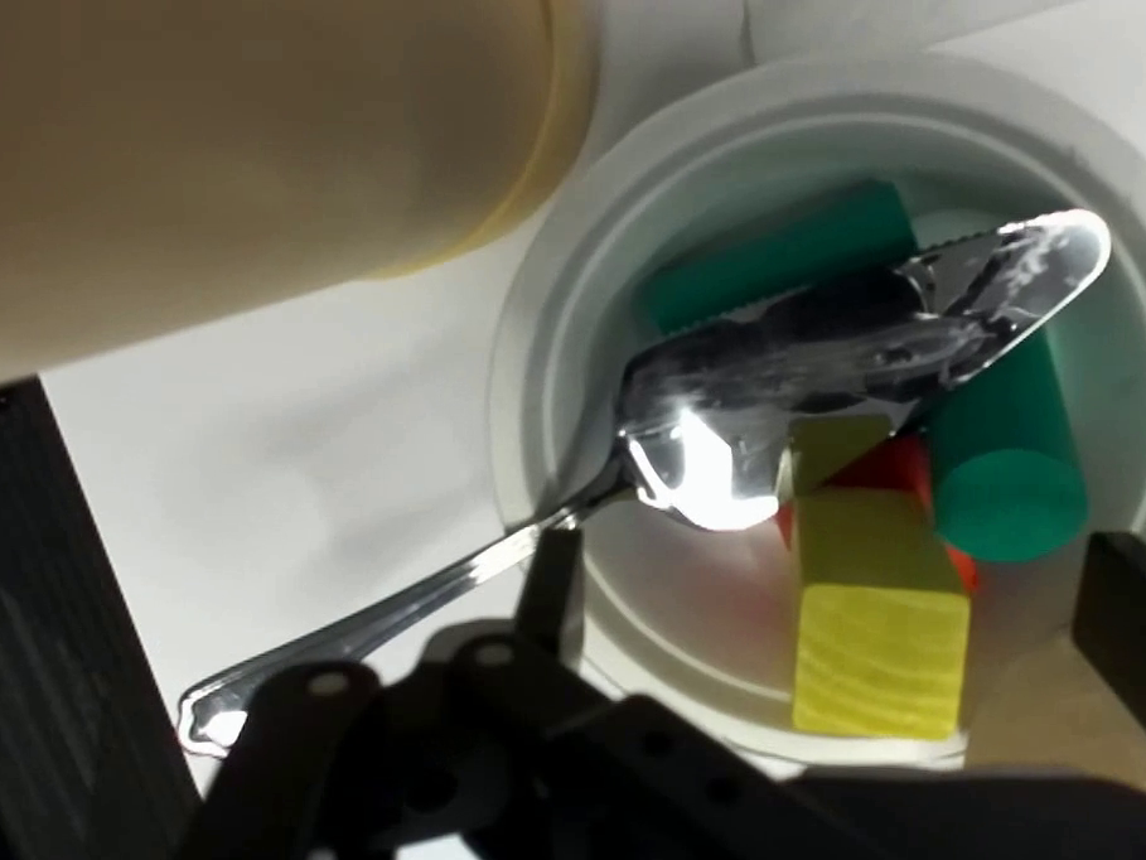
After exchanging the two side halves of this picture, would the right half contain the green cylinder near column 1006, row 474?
no
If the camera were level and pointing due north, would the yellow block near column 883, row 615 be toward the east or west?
east
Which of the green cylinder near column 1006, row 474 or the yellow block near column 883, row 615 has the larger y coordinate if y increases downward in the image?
the yellow block
